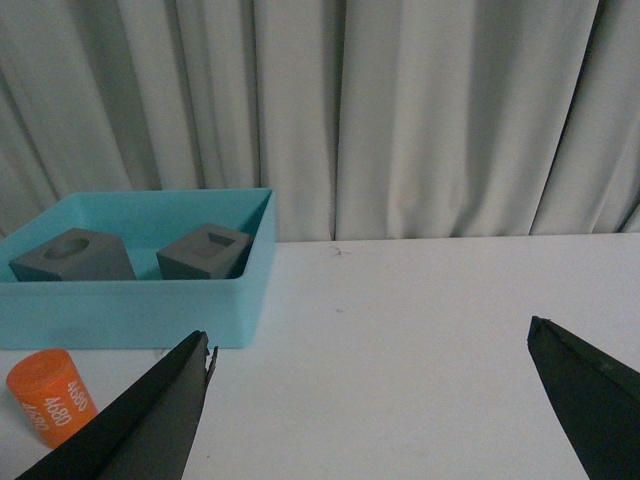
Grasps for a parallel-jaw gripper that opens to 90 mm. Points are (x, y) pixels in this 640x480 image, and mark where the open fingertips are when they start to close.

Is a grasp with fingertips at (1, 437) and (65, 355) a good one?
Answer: Yes

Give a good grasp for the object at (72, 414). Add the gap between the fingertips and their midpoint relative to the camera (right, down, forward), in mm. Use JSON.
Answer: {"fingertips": [[6, 417], [92, 369]], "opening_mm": 68, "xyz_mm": [-232, 127, 341]}

